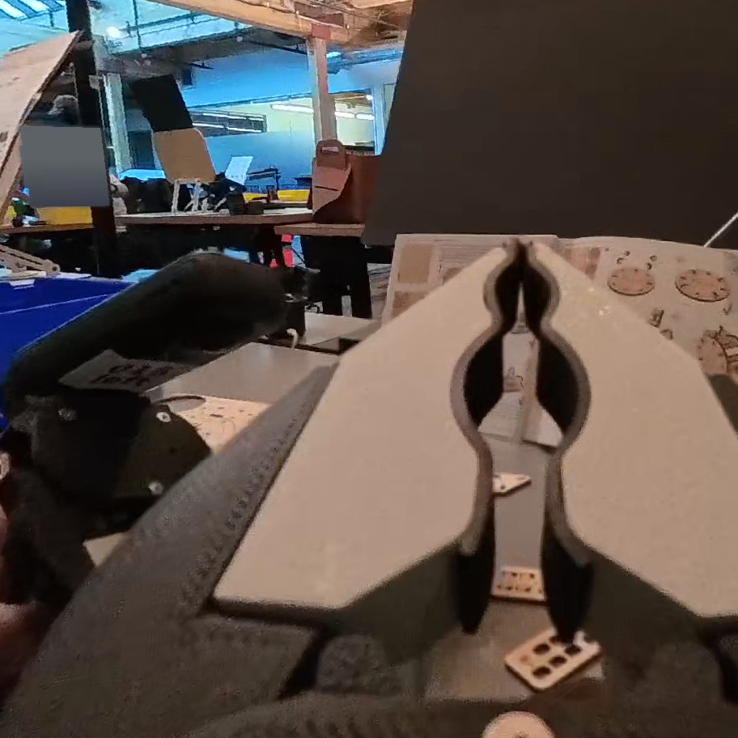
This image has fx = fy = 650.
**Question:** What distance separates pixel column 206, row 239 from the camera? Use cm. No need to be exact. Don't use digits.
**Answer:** Three hundred eleven centimetres

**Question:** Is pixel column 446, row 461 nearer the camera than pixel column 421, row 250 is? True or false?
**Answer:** True

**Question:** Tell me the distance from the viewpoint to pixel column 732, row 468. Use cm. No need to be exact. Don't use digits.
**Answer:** Seven centimetres

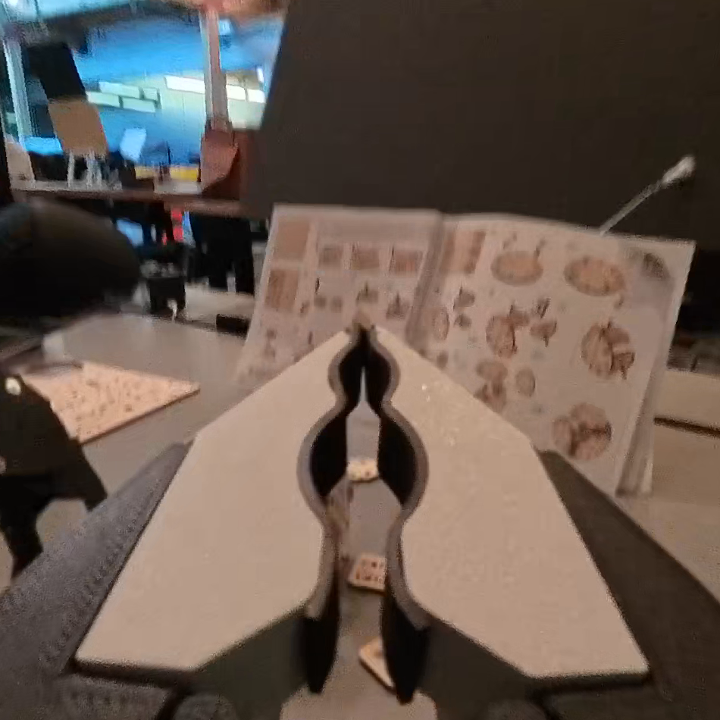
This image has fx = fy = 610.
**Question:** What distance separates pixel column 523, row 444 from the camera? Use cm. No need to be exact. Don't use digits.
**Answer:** Ten centimetres

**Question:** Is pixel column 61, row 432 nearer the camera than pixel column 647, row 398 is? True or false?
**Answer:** True

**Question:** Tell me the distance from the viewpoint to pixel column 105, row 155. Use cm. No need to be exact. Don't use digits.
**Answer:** Two hundred eighty-one centimetres

